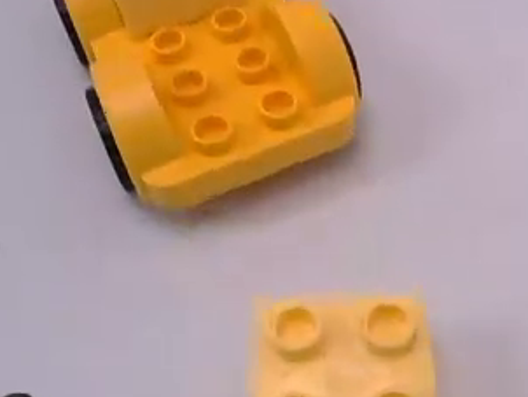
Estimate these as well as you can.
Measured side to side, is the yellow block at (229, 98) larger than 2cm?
yes
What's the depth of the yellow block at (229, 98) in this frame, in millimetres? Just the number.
160
